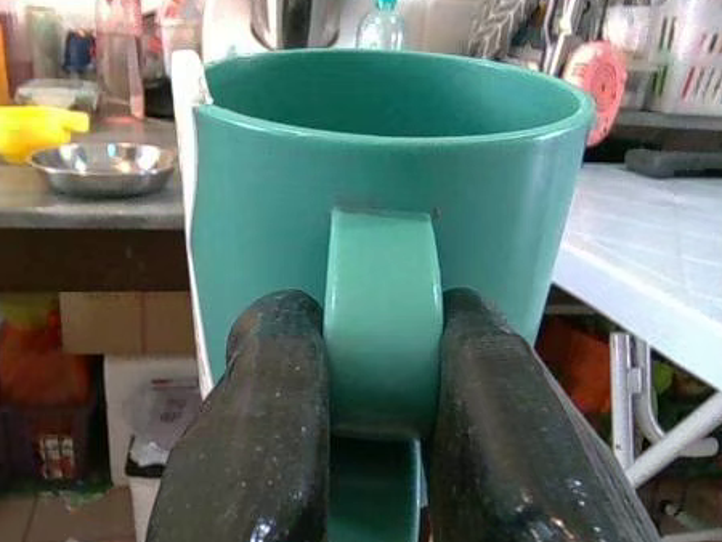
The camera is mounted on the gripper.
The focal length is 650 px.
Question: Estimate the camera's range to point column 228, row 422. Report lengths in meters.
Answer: The camera is 0.063 m from point column 228, row 422.

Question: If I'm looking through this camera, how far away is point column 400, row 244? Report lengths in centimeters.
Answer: It's about 8.9 cm away.

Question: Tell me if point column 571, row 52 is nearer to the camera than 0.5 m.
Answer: No.

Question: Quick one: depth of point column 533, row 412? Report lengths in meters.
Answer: Roughly 0.066 m from the viewpoint.

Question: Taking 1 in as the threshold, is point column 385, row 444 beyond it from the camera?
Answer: Yes.

